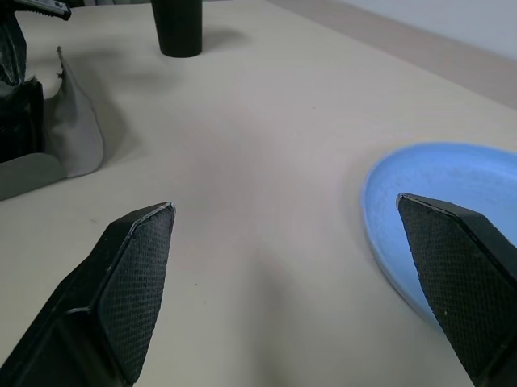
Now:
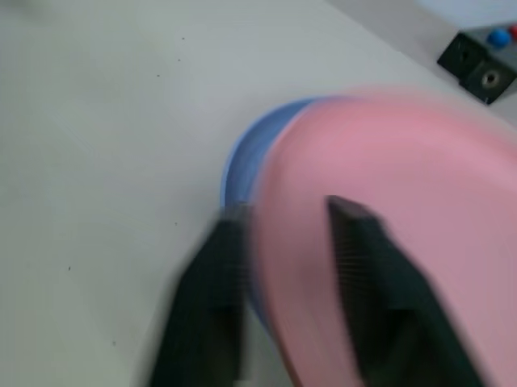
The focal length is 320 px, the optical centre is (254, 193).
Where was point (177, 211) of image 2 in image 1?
[318, 220]
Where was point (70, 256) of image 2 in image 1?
[247, 243]
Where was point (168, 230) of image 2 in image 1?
[313, 233]
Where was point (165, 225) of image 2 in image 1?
[310, 229]
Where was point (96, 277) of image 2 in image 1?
[265, 257]
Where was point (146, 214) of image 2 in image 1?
[296, 220]
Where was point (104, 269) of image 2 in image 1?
[270, 253]
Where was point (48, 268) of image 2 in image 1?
[234, 248]
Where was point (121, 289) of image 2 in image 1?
[283, 266]
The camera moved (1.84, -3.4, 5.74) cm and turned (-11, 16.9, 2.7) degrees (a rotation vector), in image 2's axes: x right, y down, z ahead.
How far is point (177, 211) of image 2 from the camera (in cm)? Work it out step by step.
Match in image 1: (318, 220)
Lens distortion: small
With the camera's turn undone = (318, 220) rotated by (11, -16.9, -2.7) degrees = (222, 157)
Parallax in y = 157 - 211 = -54 px
Pixels from centre = 157 - 193 = -36 px
Depth = (focal length * move down - pixels from centre * move ahead) / parallax = (320 * (-3.4) - (-36) * 5.74) / (-54) = (-1088 - (-206.64)) / (-54) = -881.36 / (-54) = 16.3 cm
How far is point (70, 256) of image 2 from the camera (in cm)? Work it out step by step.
Match in image 1: (247, 243)
Lens distortion: small
With the camera's turn undone = (247, 243) rotated by (11, -16.9, -2.7) degrees = (151, 184)
Parallax in x = 151 - 70 = 81 px
Pixels from centre = 151 - 254 = -103 px
Depth = (focal length * move right - pixels from centre * move ahead) / parallax = (320 * 1.84 - (-103) * 5.74) / 81 = (588.8 - (-591.22)) / 81 = 1180.02 / 81 = 14.6 cm
